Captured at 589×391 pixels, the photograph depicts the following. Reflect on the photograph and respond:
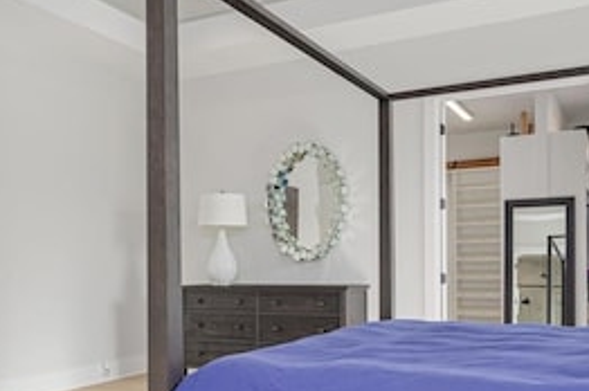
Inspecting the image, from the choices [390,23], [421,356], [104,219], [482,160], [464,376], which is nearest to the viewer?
[464,376]

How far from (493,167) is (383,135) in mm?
4411

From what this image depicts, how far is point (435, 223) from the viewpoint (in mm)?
4940

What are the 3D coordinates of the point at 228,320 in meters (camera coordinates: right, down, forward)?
(-0.51, 0.95, 5.04)

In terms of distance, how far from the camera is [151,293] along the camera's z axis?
5.68ft

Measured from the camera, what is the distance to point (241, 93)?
19.1ft

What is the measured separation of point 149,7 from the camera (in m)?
1.85

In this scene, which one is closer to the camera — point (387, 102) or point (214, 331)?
point (387, 102)

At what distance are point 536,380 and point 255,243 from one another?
429 cm

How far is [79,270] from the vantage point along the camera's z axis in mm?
5330

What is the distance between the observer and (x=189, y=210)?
239 inches

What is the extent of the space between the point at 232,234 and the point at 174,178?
4.00m

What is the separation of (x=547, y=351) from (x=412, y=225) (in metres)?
3.06

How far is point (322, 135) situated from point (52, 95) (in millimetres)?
2099

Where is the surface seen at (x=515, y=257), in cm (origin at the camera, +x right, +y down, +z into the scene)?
(198, 58, 614)

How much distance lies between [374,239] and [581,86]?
2085 millimetres

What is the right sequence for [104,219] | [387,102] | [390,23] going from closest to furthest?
1. [387,102]
2. [390,23]
3. [104,219]

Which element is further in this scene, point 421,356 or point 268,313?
point 268,313

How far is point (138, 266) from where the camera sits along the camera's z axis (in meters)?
5.89

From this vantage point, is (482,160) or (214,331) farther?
(482,160)

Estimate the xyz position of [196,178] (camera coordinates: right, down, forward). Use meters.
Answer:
(-0.86, -0.13, 5.96)

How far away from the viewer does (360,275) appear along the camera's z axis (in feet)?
17.1

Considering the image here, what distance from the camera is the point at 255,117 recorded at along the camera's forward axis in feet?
18.9
